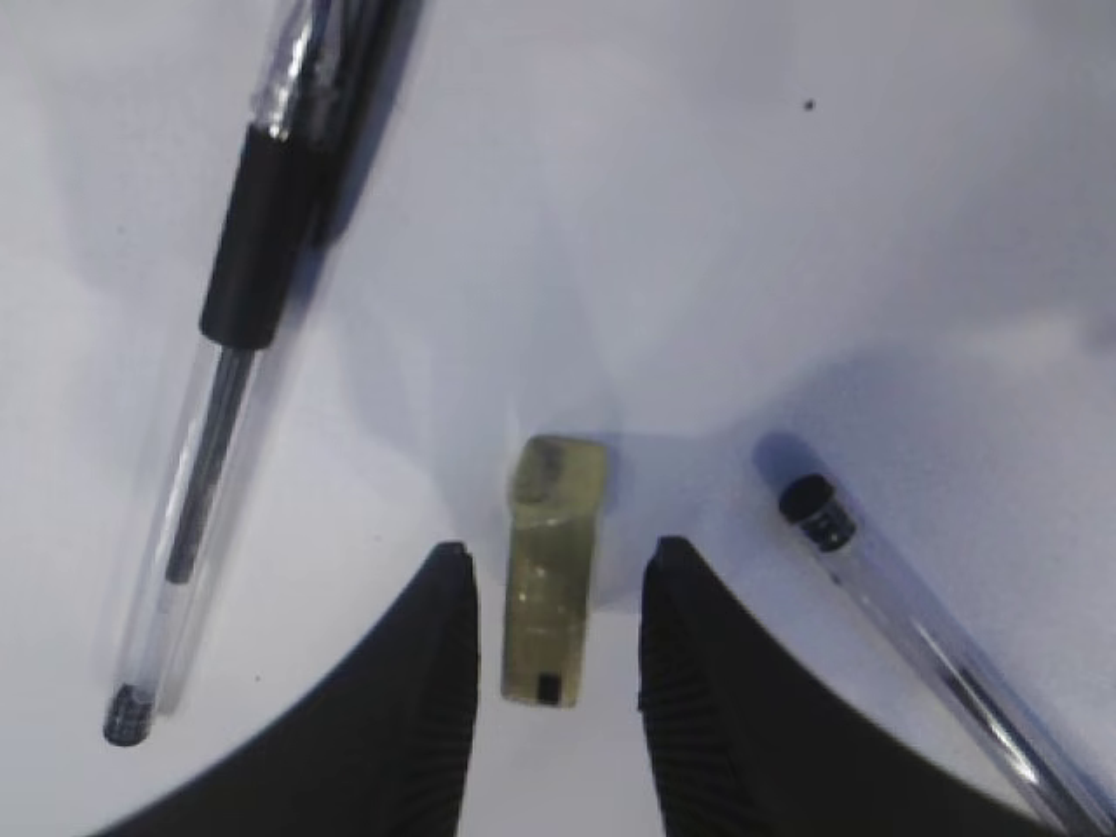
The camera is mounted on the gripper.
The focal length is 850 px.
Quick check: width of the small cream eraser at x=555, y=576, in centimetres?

roughly 1.2 cm

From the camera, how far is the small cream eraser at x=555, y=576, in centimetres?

The small cream eraser at x=555, y=576 sits about 11.5 cm away.

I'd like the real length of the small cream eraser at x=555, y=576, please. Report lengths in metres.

That's around 0.038 m.

